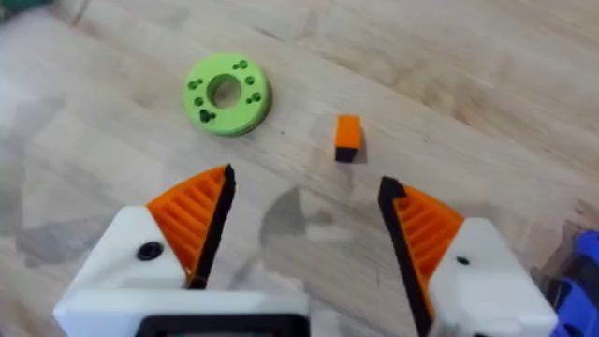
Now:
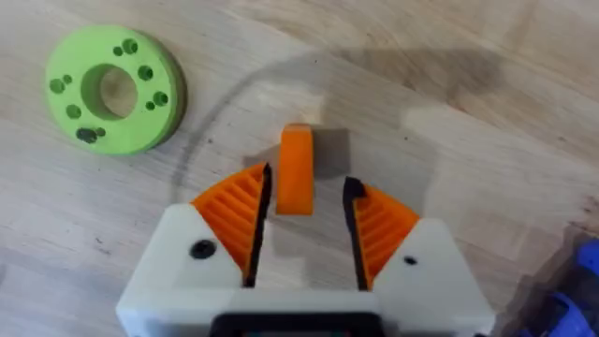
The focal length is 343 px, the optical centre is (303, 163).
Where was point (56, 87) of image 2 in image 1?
[191, 86]
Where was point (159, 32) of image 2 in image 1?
[260, 61]
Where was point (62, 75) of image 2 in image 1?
[197, 78]
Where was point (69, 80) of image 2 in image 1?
[201, 82]
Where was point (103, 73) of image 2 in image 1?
[221, 82]
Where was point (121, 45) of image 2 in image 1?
[238, 63]
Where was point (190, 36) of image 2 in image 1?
[279, 65]
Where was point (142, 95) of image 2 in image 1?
[245, 94]
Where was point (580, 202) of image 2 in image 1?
[572, 204]
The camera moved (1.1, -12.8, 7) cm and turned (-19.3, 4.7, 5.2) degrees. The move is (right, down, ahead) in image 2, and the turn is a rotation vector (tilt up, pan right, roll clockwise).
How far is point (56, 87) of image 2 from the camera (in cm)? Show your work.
Match in image 1: (191, 86)
Lens distortion: small
Without the rotation = (191, 86) rotated by (19.3, -4.7, -5.2) degrees = (126, -42)
Disparity in y = -42 - 87 = -129 px
Pixels from centre = -42 - 163 = -205 px
Depth = (focal length · move down - pixels from centre · move ahead) / disparity = (343 · (-12.8) - (-205) · 7) / (-129) = (-4390.4 - (-1435)) / (-129) = -2955.4 / (-129) = 22.9 cm
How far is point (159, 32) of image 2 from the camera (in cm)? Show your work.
Match in image 1: (260, 61)
Lens distortion: small
Without the rotation = (260, 61) rotated by (19.3, -4.7, -5.2) degrees = (203, -81)
Disparity in y = -81 - 32 = -113 px
Pixels from centre = -81 - 163 = -244 px
Depth = (focal length · move down - pixels from centre · move ahead) / disparity = (343 · (-12.8) - (-244) · 7) / (-113) = (-4390.4 - (-1708)) / (-113) = -2682.4 / (-113) = 23.7 cm
